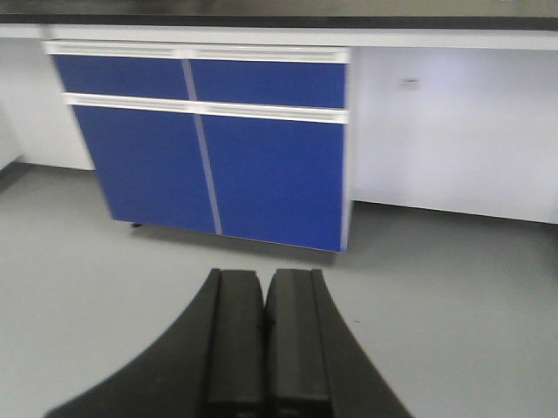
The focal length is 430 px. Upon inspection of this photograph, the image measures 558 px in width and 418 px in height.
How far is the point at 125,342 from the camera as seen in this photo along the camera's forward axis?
3.892 ft

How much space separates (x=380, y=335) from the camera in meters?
1.165

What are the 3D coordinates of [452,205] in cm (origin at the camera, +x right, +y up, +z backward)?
(59.2, -4.8, -139.8)

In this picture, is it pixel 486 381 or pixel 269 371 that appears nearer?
pixel 269 371

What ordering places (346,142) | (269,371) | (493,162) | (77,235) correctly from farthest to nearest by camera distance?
(77,235) → (493,162) → (346,142) → (269,371)

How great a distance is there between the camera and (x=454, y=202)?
4.556 feet

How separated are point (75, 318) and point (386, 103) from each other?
1103 mm

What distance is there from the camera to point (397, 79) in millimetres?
1203

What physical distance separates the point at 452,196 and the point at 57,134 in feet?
4.749

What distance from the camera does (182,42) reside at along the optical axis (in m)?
1.002

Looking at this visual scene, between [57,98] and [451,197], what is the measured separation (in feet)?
4.522

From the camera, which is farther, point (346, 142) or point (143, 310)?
point (143, 310)

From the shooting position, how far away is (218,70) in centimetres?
99.6

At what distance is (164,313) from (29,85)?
969mm

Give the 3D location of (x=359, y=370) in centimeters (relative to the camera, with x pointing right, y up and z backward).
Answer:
(1.6, -3.3, -7.8)

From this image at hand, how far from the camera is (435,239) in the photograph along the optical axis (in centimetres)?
142.6

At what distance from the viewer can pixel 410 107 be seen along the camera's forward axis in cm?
123.9

